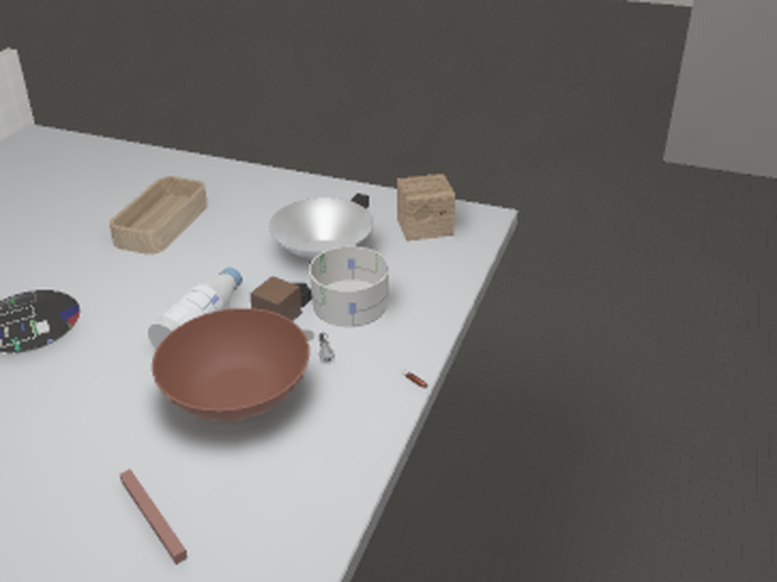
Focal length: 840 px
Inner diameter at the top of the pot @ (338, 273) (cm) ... 10
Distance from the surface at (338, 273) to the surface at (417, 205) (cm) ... 16
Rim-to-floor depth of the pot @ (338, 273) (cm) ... 5
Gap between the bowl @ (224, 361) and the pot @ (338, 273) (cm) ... 7
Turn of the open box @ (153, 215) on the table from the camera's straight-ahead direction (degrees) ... 18
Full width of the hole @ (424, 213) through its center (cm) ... 3
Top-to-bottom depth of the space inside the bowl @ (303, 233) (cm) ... 5
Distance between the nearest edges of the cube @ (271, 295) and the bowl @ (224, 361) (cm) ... 3
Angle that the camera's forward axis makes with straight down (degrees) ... 54
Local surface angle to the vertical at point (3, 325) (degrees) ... 89
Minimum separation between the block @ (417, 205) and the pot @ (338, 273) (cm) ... 12
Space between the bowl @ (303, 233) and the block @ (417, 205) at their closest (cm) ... 5
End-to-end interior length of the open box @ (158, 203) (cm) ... 15
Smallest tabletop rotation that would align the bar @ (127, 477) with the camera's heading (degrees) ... 38
